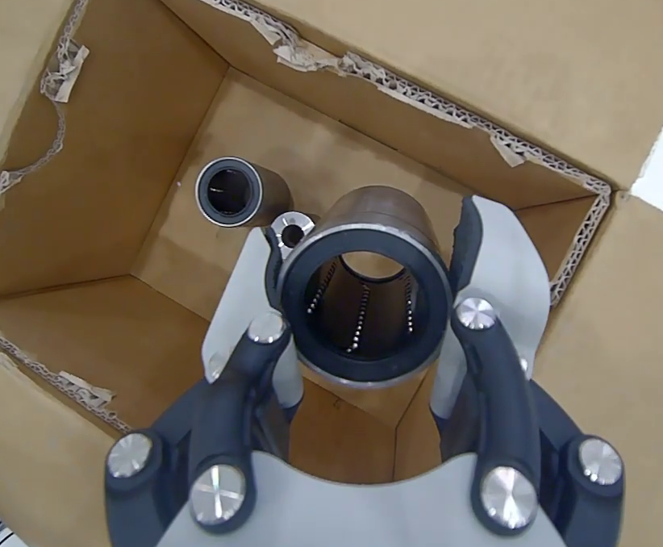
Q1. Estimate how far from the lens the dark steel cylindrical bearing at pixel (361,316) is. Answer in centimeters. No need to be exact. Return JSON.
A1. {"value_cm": 13}

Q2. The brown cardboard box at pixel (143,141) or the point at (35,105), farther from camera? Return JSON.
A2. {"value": "brown cardboard box at pixel (143,141)"}

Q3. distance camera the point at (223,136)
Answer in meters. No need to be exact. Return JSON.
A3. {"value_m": 0.35}

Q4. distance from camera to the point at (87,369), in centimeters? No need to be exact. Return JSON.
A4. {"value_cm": 25}

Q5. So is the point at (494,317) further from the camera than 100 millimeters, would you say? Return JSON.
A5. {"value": false}

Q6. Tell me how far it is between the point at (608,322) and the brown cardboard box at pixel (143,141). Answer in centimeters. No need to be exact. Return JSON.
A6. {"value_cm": 34}

